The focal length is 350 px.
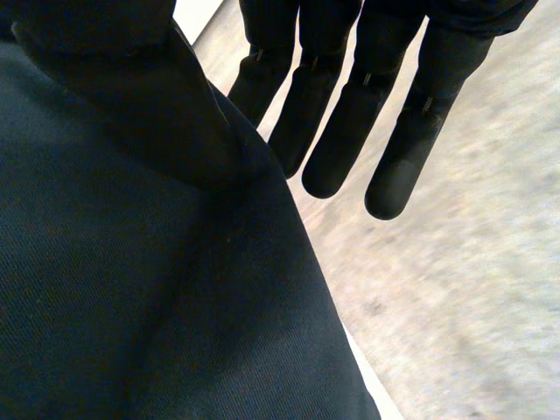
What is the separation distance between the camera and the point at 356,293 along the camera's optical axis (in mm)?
629

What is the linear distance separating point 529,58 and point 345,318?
498mm

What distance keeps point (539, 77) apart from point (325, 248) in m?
0.422

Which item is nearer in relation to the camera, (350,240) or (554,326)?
(554,326)

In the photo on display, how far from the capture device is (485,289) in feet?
1.676

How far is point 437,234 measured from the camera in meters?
0.553

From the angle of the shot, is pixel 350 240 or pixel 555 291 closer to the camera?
pixel 555 291

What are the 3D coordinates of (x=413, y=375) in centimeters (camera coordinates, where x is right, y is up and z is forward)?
(22.5, -27.9, 56.5)

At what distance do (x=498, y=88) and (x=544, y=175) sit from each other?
140 mm

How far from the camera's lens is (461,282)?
53.0 cm

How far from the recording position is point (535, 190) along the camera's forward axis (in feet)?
1.549

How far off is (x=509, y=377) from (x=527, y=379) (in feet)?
0.067

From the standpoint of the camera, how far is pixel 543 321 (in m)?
0.467

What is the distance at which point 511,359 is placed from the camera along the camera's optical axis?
488 millimetres

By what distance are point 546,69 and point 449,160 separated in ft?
0.544

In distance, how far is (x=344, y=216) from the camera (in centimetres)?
65.1

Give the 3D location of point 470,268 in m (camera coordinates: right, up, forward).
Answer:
(0.296, -0.093, 0.524)

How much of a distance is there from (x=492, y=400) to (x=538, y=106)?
16.71 inches

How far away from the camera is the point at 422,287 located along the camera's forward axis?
1.850ft

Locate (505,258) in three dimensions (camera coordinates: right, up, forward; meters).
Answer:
(0.331, -0.075, 0.496)
